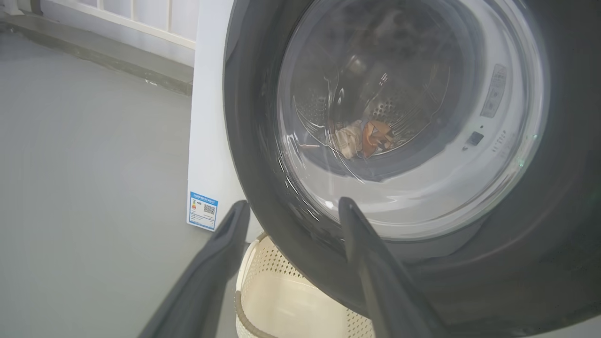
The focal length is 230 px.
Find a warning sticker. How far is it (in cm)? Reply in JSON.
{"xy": [203, 204], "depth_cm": 53.5}
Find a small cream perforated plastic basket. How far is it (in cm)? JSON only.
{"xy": [284, 310], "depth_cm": 51.7}
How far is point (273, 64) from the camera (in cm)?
33.7
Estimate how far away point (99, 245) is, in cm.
48.4
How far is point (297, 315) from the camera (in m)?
0.517
